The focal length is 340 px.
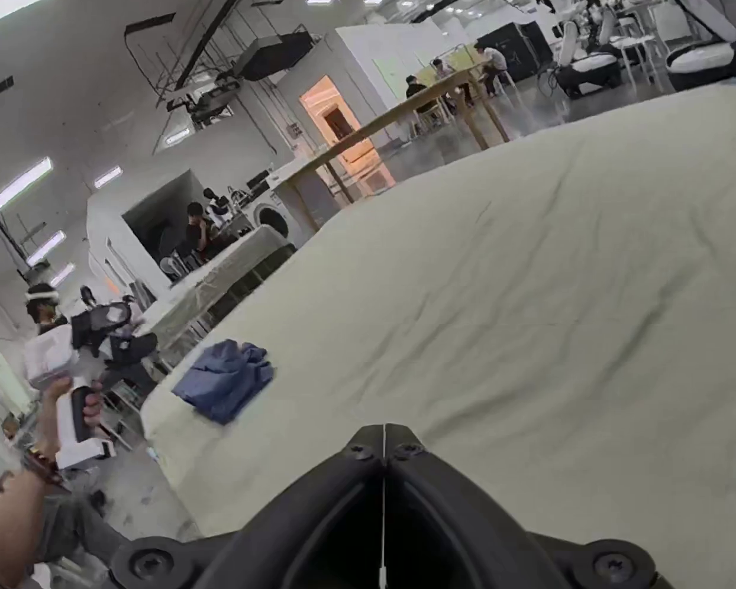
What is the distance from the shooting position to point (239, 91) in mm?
6878

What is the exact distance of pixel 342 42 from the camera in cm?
576.5

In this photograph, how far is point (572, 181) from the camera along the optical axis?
480 millimetres

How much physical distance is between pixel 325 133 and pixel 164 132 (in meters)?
3.853

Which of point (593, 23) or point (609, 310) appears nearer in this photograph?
point (609, 310)

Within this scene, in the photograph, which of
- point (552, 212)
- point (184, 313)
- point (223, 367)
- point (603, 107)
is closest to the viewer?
point (552, 212)

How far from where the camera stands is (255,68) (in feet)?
18.705

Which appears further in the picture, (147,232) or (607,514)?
(147,232)

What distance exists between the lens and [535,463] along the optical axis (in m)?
0.193

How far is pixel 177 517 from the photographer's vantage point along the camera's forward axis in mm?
1074

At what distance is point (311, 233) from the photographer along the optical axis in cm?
280.4

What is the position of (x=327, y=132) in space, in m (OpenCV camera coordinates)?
(-1.007, -3.879, 7.442)

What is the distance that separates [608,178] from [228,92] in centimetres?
847.4

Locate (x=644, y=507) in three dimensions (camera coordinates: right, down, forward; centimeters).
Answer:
(15.6, 12.5, 12.2)

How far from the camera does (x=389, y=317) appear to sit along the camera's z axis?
476 mm

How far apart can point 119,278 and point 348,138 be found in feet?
23.274

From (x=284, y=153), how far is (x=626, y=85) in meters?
7.215

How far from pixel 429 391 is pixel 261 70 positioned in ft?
25.503

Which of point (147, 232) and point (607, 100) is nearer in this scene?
point (607, 100)

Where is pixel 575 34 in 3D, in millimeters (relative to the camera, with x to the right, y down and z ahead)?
(2038, -2589, 2224)

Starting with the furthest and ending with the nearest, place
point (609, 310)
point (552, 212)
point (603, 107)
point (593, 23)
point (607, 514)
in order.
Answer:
point (593, 23) → point (603, 107) → point (552, 212) → point (609, 310) → point (607, 514)

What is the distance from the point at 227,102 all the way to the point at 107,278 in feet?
16.620

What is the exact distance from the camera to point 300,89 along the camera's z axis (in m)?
7.030
